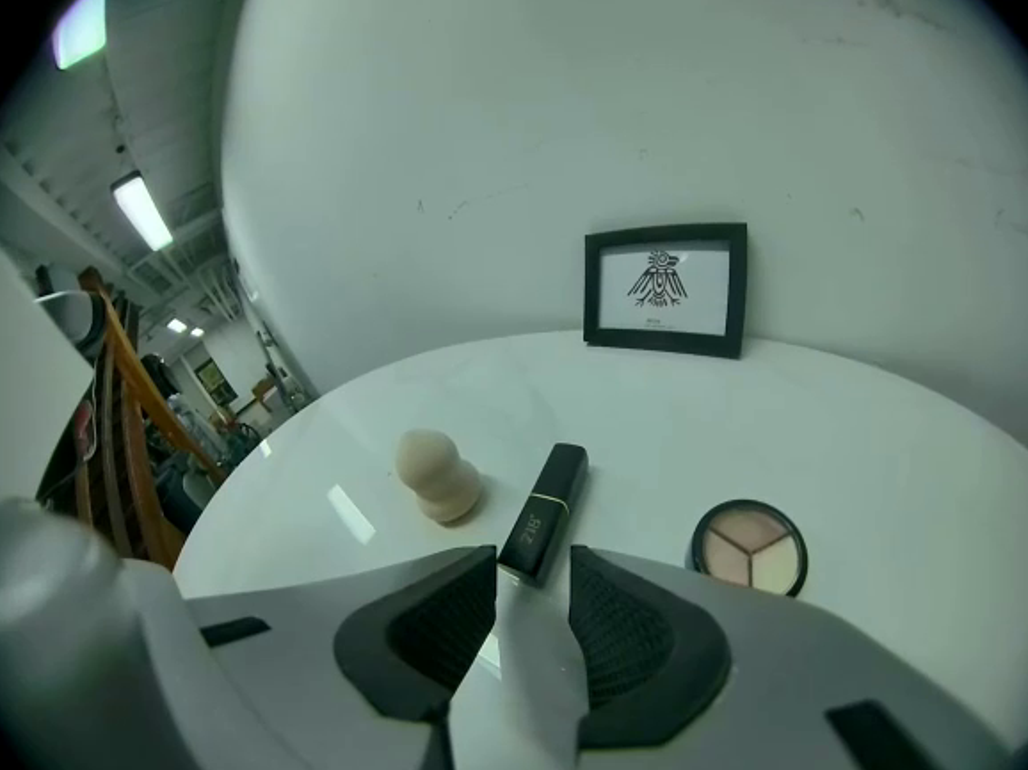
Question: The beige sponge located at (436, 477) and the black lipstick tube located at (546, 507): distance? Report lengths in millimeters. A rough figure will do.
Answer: 58

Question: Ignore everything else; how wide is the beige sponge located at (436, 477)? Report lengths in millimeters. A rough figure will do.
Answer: 32

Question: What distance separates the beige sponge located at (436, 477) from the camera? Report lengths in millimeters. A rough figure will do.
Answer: 133

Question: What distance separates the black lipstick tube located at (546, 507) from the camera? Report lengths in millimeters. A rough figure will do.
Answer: 122

